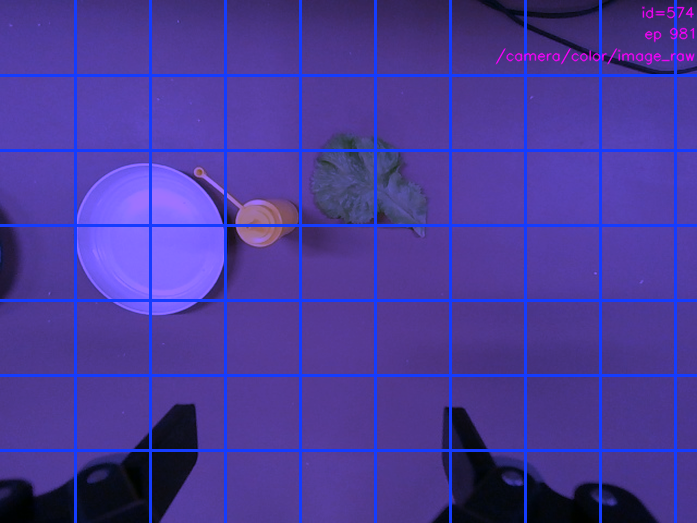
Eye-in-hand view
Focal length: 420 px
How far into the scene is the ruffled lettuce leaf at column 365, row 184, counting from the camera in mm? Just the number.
547
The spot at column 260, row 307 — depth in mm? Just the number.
584
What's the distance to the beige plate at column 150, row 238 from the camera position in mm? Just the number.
565
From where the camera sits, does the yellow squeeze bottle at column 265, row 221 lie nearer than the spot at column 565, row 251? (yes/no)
Yes
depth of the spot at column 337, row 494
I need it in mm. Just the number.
623
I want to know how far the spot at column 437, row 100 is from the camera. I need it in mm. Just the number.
542
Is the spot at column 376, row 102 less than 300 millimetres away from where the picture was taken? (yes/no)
No
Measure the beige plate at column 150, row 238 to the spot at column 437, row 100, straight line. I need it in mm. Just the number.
420
